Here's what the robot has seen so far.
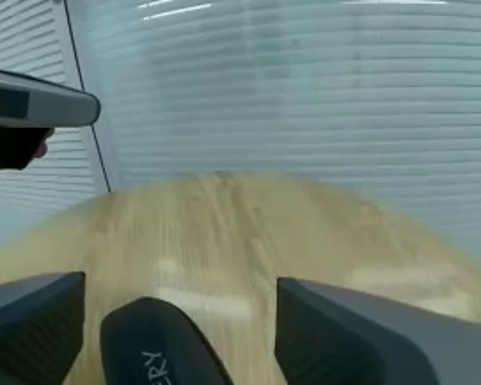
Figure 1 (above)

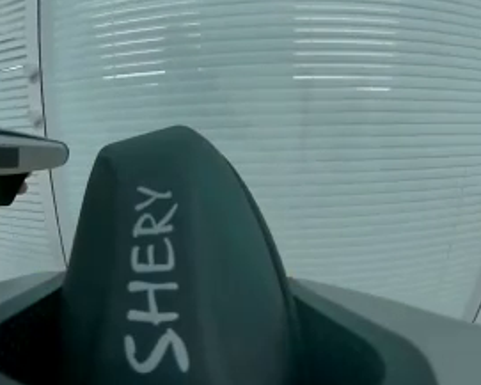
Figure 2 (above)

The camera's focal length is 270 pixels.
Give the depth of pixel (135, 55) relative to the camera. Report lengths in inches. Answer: 16.8
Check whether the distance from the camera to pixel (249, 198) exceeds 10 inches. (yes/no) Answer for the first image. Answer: Yes
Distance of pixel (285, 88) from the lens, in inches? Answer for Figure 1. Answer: 16.4
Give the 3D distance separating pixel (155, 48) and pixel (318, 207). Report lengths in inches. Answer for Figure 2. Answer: 17.0
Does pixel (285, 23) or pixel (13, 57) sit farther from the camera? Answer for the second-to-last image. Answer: pixel (13, 57)
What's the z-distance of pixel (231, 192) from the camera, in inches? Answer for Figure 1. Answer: 16.5
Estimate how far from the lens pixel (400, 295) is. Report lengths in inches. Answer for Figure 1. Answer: 9.5
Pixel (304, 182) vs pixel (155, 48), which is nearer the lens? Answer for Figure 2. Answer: pixel (155, 48)
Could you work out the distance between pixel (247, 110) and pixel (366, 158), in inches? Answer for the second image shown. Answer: 9.7
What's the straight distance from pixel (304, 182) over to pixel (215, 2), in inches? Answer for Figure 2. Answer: 14.5
